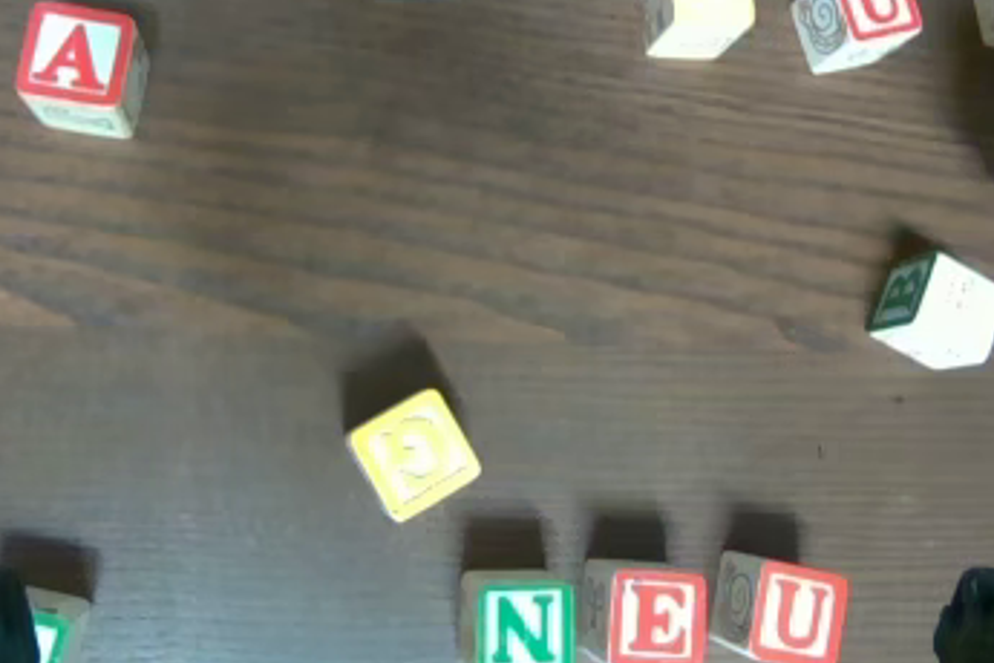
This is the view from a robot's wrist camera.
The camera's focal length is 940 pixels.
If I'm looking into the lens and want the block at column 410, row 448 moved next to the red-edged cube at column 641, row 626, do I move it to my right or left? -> Left.
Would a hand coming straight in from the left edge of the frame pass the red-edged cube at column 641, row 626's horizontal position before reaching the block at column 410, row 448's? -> No.
